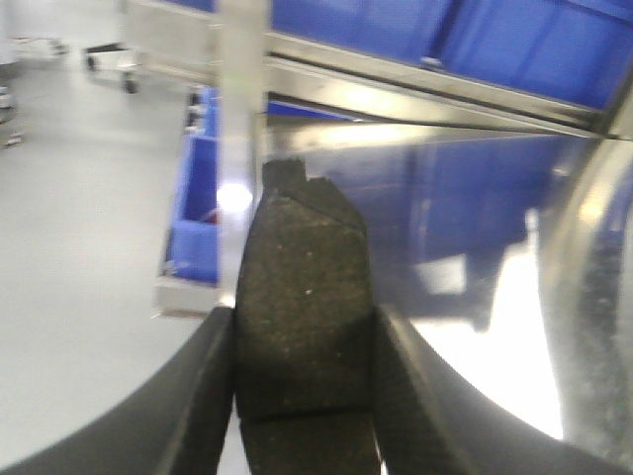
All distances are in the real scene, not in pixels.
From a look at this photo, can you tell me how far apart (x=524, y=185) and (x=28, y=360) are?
122.1cm

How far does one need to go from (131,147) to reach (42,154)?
34.0cm

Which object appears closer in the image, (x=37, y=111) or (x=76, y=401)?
(x=76, y=401)

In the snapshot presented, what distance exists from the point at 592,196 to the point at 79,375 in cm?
118.3

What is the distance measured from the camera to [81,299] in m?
1.417

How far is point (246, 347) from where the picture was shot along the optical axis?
0.364ft

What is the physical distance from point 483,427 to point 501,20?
81.1 centimetres

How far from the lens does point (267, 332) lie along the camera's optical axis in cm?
11.1

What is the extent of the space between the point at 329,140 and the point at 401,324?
57.4 centimetres

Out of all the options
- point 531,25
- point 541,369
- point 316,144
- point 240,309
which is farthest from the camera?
point 531,25

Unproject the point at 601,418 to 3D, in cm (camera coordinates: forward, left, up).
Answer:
(35.9, -21.9, -14.8)

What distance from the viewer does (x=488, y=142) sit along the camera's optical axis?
72.8cm

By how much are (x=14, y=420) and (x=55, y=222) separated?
73.1 centimetres

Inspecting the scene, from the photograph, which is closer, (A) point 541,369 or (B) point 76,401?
(A) point 541,369

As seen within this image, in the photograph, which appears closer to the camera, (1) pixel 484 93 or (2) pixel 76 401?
(1) pixel 484 93

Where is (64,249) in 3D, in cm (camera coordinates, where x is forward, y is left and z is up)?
(156.5, 76.4, -10.5)

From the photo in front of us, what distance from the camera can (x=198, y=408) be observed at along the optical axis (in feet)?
0.259

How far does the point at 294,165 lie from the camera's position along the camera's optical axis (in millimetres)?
131

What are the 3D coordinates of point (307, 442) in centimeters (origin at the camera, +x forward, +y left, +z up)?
(11.3, -0.1, -5.2)

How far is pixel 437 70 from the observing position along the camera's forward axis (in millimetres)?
757

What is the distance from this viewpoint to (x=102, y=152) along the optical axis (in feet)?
6.724

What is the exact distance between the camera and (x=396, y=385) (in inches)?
3.64

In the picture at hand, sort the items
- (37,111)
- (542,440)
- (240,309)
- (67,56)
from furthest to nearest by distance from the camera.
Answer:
(67,56) > (37,111) > (240,309) > (542,440)
